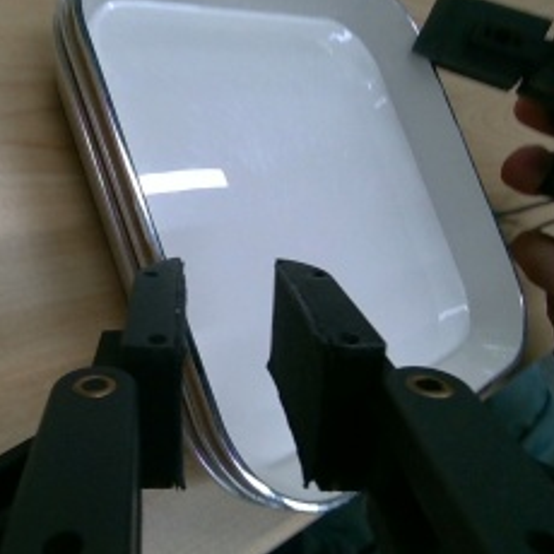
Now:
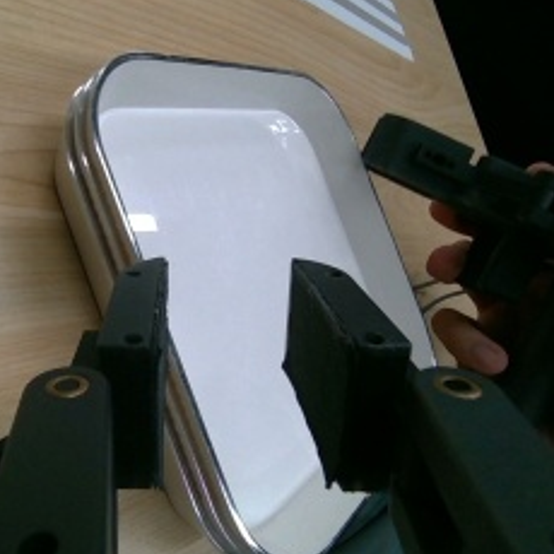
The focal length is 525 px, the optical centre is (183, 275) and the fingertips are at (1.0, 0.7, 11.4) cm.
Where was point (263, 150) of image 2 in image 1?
[314, 65]
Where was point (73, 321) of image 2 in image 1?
[92, 293]
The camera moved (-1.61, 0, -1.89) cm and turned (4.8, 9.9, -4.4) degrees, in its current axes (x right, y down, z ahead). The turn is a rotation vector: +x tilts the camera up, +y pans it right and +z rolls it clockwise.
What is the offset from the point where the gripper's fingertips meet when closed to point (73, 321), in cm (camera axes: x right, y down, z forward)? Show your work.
In image 1: (92, 293)
Lens distortion: small
With the camera's turn undone = (92, 293) rotated by (-4.8, -9.9, 4.4) degrees = (-9, 328)
Shift in x = -9 - 73 = -82 px
Pixels from centre = -9 - 183 = -192 px
Depth = (focal length · move right - pixels from centre · move ahead) / shift = (525 · (-1.61) - (-192) · (-1.89)) / (-82) = (-845.25 - 362.88) / (-82) = -1208.13 / (-82) = 14.7 cm
Right of the camera = (x - centre x) · depth / focal length = (73 - 183) · 14.7 / 525 = -3.1 cm
Down from the camera = (y - centre y) · depth / focal length = (321 - 275) · 14.7 / 525 = 1.3 cm
Offset = (right, down, depth) - fingertips = (-3.1, 1.3, 14.7) - (1.0, 0.7, 11.4) = (-4.1, 0.6, 3.3) cm
Would the fingertips close on that exact spot? no
